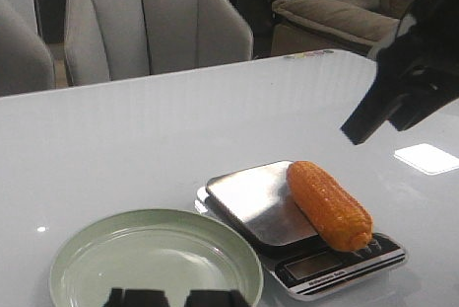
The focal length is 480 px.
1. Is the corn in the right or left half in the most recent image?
right
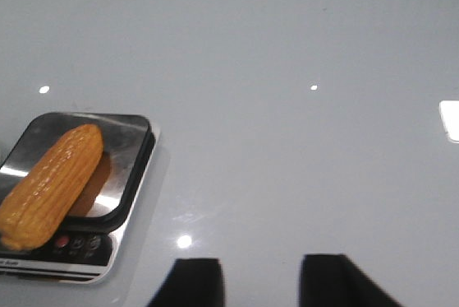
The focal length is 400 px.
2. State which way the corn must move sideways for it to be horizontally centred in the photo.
right
